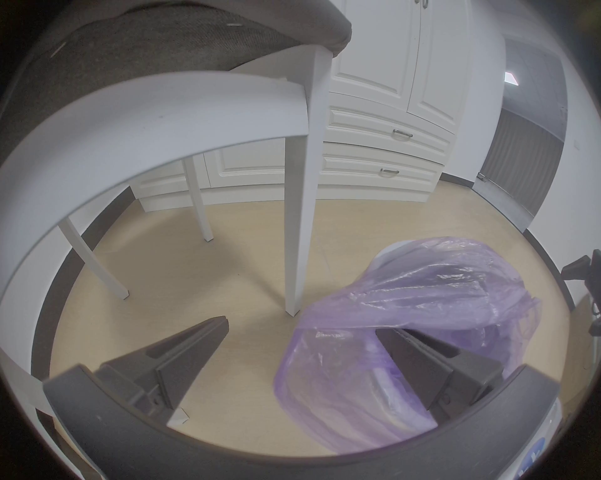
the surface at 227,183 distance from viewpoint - 23.7 in
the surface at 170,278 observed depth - 14.9 in
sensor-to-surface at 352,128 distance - 20.5 in
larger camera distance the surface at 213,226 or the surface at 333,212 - The surface at 333,212
